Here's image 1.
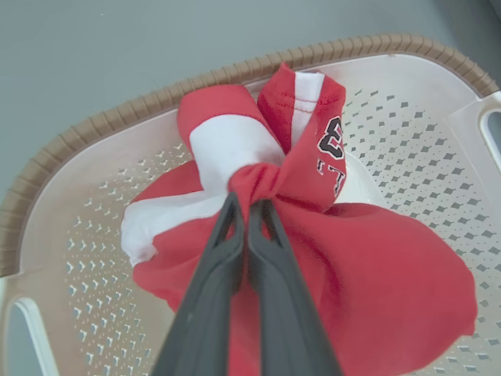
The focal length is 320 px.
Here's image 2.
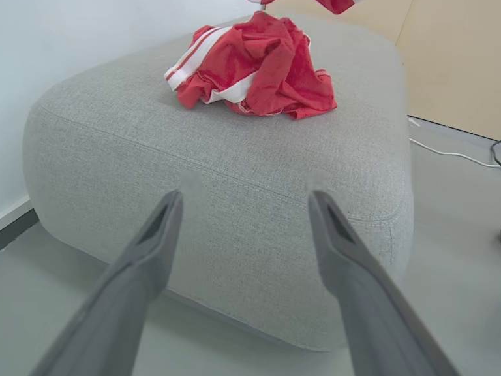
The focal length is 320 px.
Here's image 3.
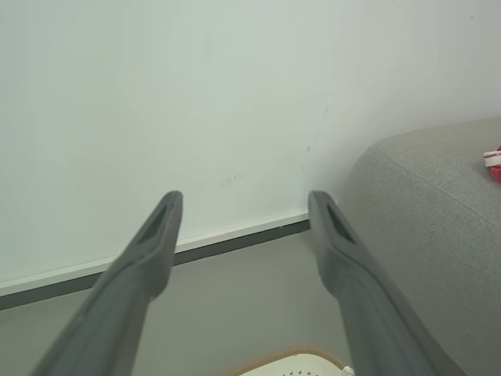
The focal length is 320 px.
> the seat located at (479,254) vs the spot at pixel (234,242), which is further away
spot at pixel (234,242)
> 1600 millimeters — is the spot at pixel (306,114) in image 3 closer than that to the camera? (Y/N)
Y
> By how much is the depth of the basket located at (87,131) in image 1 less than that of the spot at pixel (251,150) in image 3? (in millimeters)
511
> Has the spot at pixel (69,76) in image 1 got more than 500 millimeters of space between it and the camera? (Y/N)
N
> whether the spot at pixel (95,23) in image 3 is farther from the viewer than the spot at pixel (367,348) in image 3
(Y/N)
Y
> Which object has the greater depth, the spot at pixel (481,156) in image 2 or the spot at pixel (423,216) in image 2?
spot at pixel (481,156) in image 2
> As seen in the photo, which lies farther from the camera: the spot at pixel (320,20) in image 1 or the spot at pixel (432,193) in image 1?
spot at pixel (320,20) in image 1
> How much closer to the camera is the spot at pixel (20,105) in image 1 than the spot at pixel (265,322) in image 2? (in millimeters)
130
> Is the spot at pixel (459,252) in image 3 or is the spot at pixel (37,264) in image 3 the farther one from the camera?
spot at pixel (37,264) in image 3
